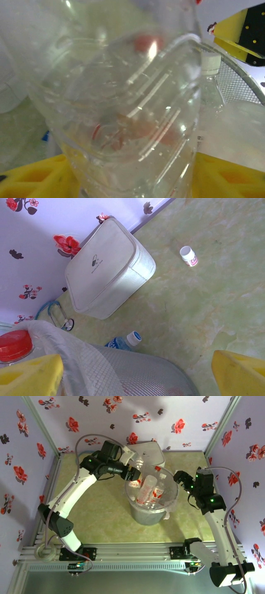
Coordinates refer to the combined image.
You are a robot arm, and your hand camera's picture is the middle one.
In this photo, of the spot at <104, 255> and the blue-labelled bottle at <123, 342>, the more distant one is the spot at <104, 255>.
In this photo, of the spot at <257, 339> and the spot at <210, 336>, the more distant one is the spot at <210, 336>.
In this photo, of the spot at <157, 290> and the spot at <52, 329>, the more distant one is the spot at <157, 290>.
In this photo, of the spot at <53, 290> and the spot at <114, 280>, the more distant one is the spot at <53, 290>.
